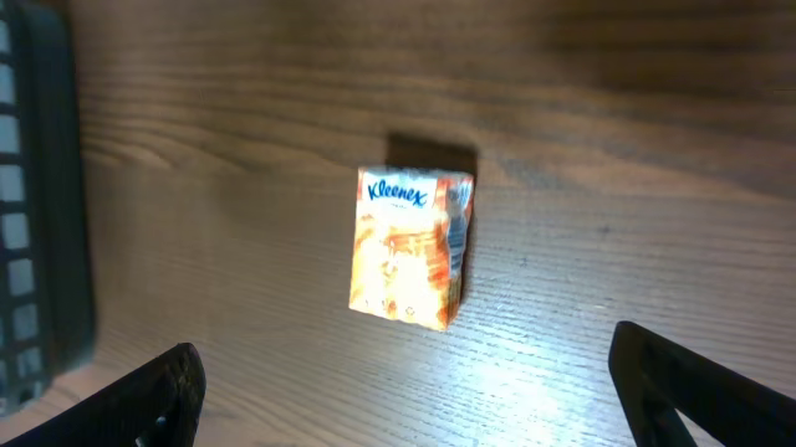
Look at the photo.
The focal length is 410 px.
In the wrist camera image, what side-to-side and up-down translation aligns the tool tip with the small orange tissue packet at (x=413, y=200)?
Right by 0.3 in / up by 0.2 in

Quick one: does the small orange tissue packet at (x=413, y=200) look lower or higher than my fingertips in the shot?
Higher

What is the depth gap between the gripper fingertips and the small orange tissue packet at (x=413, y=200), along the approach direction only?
About 3.8 in

